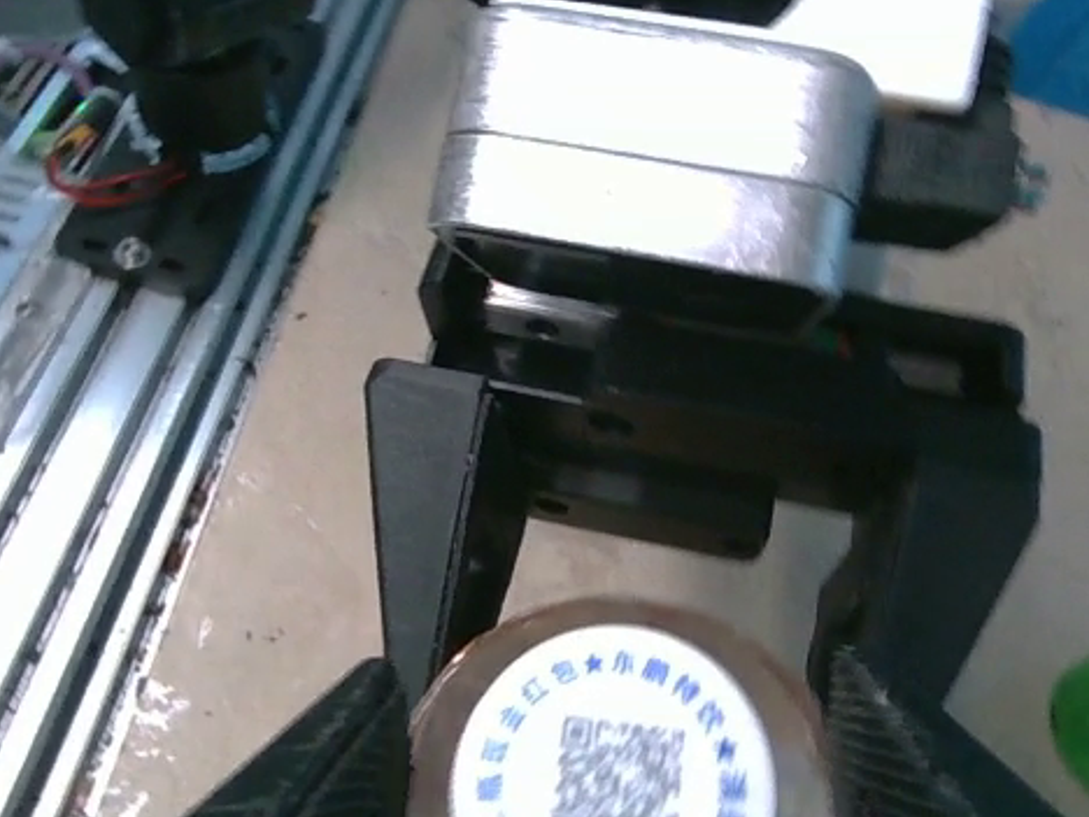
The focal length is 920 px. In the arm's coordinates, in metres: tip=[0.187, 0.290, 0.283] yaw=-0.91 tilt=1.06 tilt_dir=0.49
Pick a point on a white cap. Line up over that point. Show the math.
White cap: pixel (613, 780)
Where the gripper would land: (619, 703)
Offset right in the image ~ -0.004 m
Offset up in the image ~ -0.010 m
Image right, in the arm's axes = (cos(yaw), sin(yaw)) = (cos(-0.91), sin(-0.91)) = (0.614, -0.790)
Image up, in the arm's axes = (-sin(yaw), cos(yaw)) = (0.790, 0.614)
Move = offset right * image right + offset up * image up = -0.004 * (0.614, -0.790) + (-0.010) * (0.790, 0.614) = (-0.010, -0.003) m
Goal = tip + move = (0.187, 0.290) + (-0.010, -0.003) = (0.177, 0.287) m
Length of the move = sqrt((-0.010)**2 + (-0.003)**2) = 0.010 m
Lined up before moving (within 0.02 m)? 0.010 < 0.02, so yes
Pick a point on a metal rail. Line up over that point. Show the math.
Metal rail: pixel (70, 455)
Where the gripper would land: (619, 703)
Offset right in the image ~ -0.151 m
Offset up in the image ~ 0.151 m
Image right, in the arm's axes = (cos(yaw), sin(yaw)) = (cos(-0.91), sin(-0.91)) = (0.614, -0.790)
Image up, in the arm's axes = (-sin(yaw), cos(yaw)) = (0.790, 0.614)
Move = offset right * image right + offset up * image up = -0.151 * (0.614, -0.790) + 0.151 * (0.790, 0.614) = (0.027, 0.212) m
Goal = tip + move = (0.187, 0.290) + (0.027, 0.212) = (0.214, 0.502) m
Length of the move = sqrt(0.027**2 + 0.212**2) = 0.214 m
Lined up before moving (within 0.02 m)? 0.214 >= 0.02, so no
